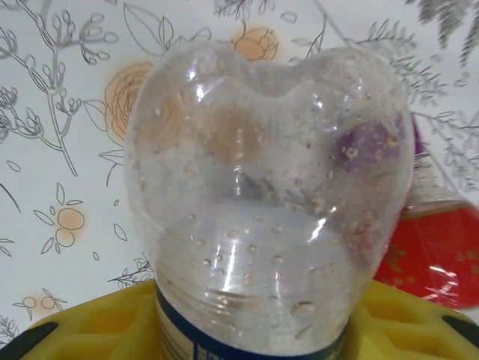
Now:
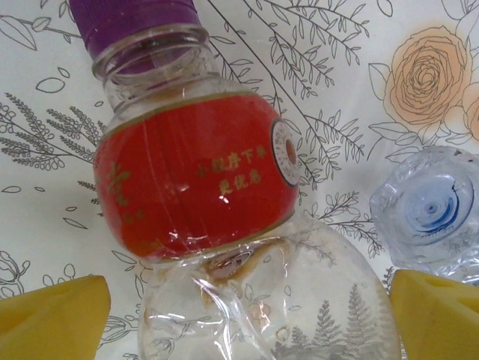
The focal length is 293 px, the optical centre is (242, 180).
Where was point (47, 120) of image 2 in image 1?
[283, 196]
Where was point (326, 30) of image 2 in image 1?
out of view
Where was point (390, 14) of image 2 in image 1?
out of view
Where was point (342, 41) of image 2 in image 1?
out of view
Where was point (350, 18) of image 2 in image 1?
out of view
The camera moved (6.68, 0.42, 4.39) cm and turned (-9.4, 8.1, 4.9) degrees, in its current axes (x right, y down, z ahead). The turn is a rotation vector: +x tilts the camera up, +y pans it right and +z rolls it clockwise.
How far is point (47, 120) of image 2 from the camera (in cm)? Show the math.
Same point in image 1: (283, 196)
Lens distortion: small
Corrected for the turn = (283, 196) rotated by (9.4, -8.1, -4.9) degrees = (241, 146)
Shift in x = 241 - 47 = 194 px
Pixels from centre = 241 - 242 = -1 px
Depth = (focal length × move right - pixels from centre × move ahead) / shift = (293 × 6.68 - (-1) × 4.39) / 194 = (1957.24 - (-4.39)) / 194 = 1961.63 / 194 = 10.1 cm
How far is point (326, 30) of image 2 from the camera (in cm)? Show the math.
Same point in image 1: out of view, so can't triangulate
Depth by eye ≈ 10.8 cm
